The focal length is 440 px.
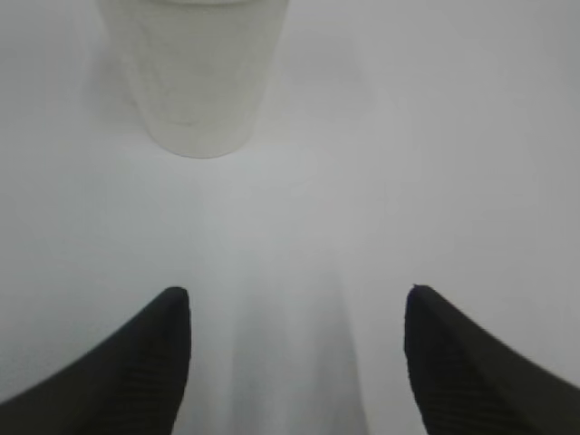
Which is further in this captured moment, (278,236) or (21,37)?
(21,37)

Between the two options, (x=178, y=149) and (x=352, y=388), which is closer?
(x=352, y=388)

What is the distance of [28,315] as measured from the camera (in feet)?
0.509

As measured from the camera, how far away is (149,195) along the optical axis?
7.47 inches

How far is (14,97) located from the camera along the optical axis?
0.212m

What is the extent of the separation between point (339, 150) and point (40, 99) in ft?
0.475

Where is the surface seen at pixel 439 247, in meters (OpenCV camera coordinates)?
(0.064, 0.019, 0.191)

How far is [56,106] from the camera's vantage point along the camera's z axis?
0.212 m

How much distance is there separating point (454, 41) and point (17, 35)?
0.825ft

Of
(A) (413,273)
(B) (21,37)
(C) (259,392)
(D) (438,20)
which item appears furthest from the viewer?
(D) (438,20)

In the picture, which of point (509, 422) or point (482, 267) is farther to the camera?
point (482, 267)

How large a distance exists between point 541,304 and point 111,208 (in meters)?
0.178

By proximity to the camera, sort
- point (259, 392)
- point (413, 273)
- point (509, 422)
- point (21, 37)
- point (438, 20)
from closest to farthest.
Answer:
point (509, 422) → point (259, 392) → point (413, 273) → point (21, 37) → point (438, 20)

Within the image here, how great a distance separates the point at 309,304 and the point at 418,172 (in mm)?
88

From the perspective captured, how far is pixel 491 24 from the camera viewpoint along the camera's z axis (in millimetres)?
297

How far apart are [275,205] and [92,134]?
0.090m

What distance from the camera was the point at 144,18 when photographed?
13.5 centimetres

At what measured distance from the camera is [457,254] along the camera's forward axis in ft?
0.623

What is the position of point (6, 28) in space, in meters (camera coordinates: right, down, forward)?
(-0.151, -0.093, 0.240)

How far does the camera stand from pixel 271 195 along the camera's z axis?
0.197 meters

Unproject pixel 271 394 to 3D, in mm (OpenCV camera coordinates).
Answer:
(-6, 64, 149)

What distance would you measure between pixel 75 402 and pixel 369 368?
0.367 ft

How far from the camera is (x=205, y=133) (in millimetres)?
188
